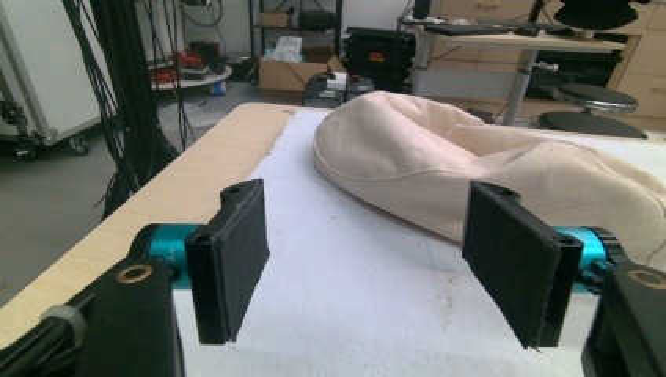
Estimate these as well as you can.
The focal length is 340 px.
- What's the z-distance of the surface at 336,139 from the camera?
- 27.2 cm.
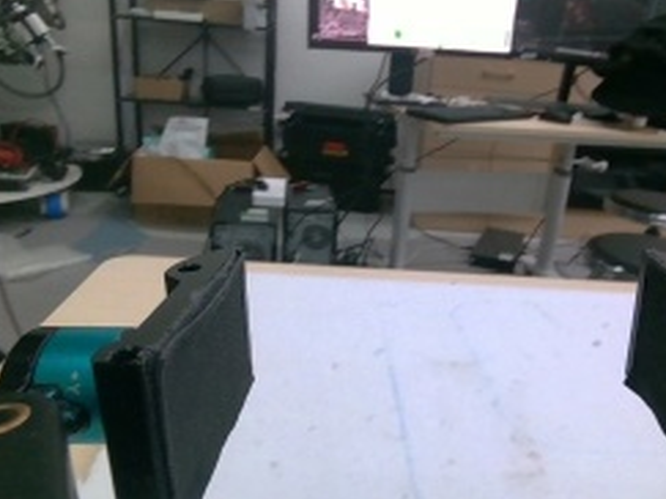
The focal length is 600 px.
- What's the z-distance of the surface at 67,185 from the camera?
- 271.5 cm.
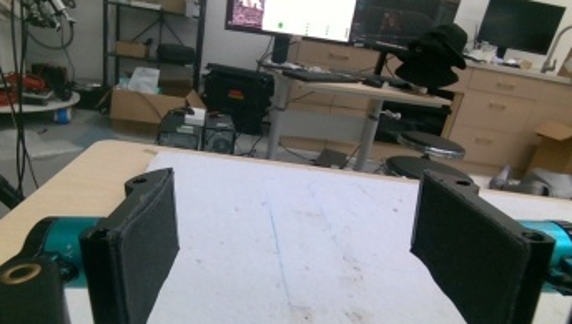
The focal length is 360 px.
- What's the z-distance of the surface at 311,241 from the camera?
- 31.8 cm.
